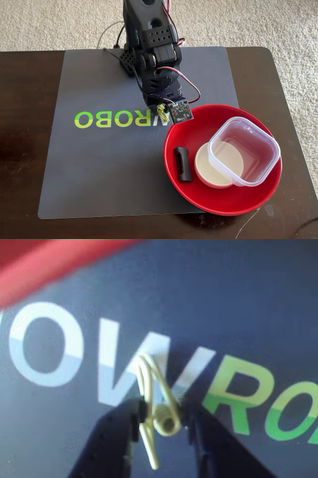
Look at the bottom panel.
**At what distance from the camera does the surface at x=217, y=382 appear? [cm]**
11.9

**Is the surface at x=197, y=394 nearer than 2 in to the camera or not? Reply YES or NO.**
NO.

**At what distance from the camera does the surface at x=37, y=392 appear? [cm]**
12.1

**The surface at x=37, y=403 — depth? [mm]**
125

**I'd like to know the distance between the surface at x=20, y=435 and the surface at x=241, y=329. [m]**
0.182

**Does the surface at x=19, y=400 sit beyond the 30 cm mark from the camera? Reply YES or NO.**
NO.

